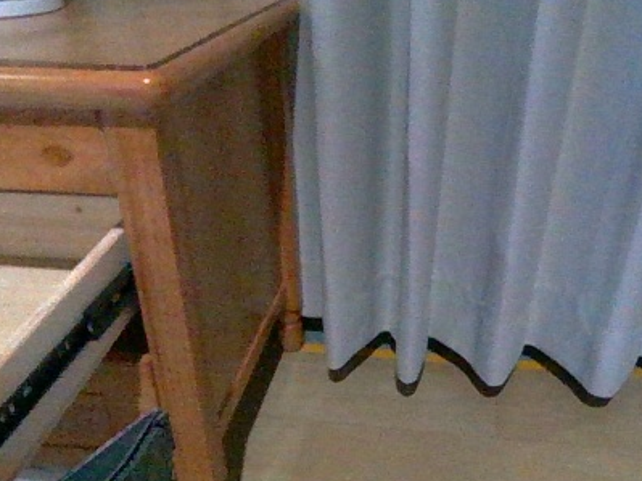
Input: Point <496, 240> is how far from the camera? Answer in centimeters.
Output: ~80.5 centimeters
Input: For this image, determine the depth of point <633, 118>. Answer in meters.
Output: ~0.709 meters
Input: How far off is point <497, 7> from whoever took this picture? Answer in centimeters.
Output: ~70.0 centimeters
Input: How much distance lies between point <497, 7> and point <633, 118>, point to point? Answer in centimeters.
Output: ~19.7 centimeters
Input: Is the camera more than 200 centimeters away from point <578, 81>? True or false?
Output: false
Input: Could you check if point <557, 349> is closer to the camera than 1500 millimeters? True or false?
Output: true
